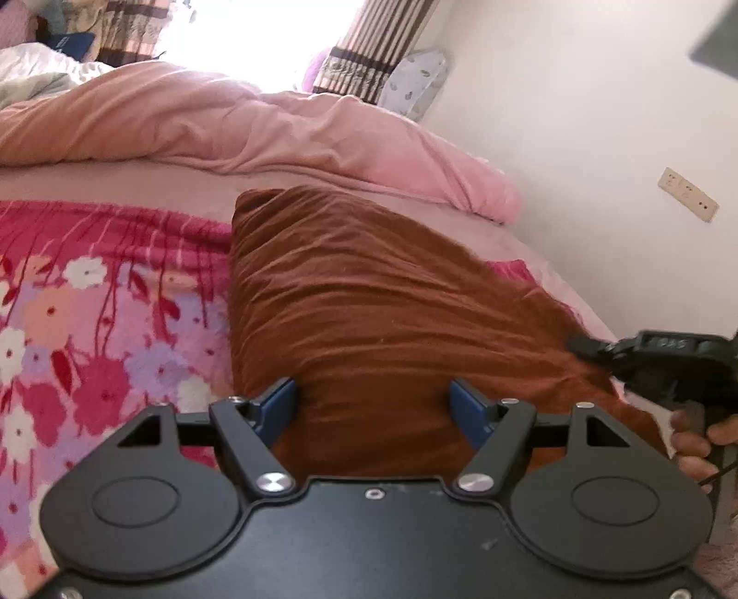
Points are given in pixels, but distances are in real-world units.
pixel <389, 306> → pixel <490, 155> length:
166.7cm
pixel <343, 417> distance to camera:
14.3cm
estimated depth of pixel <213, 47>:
180.2cm
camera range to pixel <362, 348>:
16.2cm
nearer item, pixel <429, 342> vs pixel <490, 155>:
pixel <429, 342>
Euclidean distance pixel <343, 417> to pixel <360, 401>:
1.1cm
